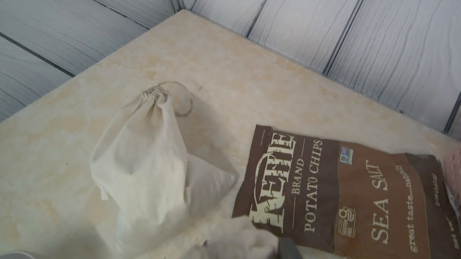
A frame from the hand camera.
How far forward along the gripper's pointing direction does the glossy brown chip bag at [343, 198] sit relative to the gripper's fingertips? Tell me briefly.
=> About 14.5 cm, forward only.
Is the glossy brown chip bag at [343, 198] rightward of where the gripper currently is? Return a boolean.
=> true
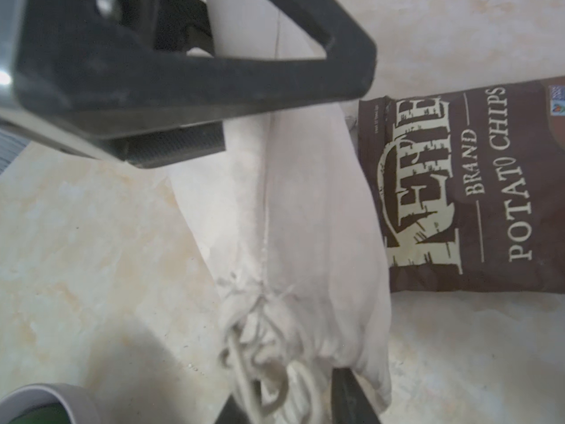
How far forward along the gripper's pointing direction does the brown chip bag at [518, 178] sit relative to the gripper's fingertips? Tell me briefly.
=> About 11.3 cm, forward only.
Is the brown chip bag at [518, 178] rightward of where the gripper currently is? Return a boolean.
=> true
